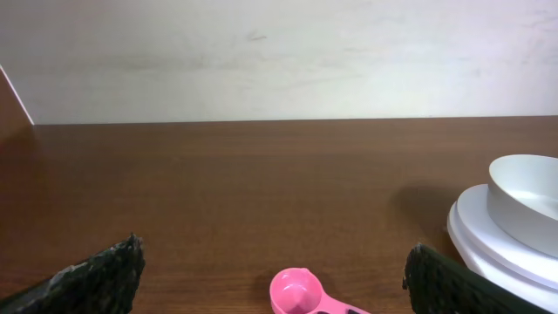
- In the frame, is the bowl at (x=526, y=210) left or right of the gripper jaws?
- Right.
- Would the fingertips end up short of the pink scoop at (x=299, y=296) if the gripper moved forward exactly 70 mm? Yes or no?
- Yes.
- Find the pink scoop at (x=299, y=296) in the image. Is the bowl at (x=526, y=210) to the right or left of it?
- Right.
- Answer up or down. In the frame, which way is the pink scoop at (x=299, y=296) from the bowl at (x=526, y=210)?
- Down.
